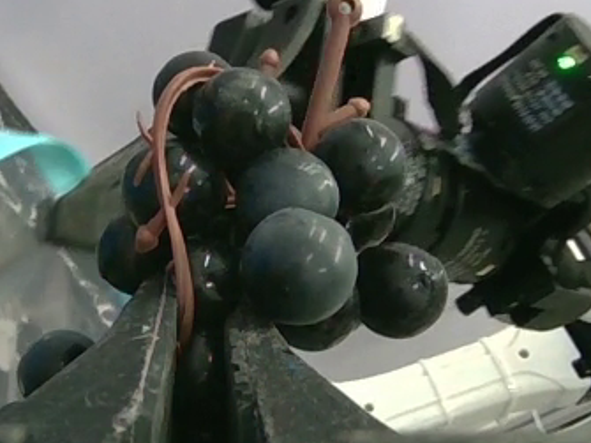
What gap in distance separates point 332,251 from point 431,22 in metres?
0.646

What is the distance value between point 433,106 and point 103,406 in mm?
235

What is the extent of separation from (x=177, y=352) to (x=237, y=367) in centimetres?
2.0

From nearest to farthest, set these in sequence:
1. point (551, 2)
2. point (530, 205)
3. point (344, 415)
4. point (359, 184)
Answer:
point (344, 415), point (359, 184), point (530, 205), point (551, 2)

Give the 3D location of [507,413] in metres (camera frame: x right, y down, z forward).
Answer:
(0.149, 0.137, 0.563)

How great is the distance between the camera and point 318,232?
0.122m

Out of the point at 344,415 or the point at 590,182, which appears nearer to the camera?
the point at 344,415

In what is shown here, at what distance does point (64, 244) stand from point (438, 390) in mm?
402

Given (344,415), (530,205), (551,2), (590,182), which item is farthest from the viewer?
(551,2)

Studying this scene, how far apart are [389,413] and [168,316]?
454 millimetres

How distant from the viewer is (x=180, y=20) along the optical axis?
2.436 ft

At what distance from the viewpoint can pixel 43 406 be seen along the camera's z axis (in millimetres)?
85

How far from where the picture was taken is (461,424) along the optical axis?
21.86 inches

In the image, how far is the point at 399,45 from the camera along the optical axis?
0.857 ft

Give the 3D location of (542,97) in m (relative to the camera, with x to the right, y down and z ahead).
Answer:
(0.089, -0.045, 0.287)

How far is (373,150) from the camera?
0.158 metres

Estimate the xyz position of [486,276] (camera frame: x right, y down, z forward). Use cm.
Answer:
(8.3, 2.4, 34.7)

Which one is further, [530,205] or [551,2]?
[551,2]

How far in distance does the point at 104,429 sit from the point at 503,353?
1.723 feet

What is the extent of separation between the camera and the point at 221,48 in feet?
0.905

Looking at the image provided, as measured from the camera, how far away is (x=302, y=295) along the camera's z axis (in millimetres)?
120

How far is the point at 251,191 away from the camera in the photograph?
0.139 m
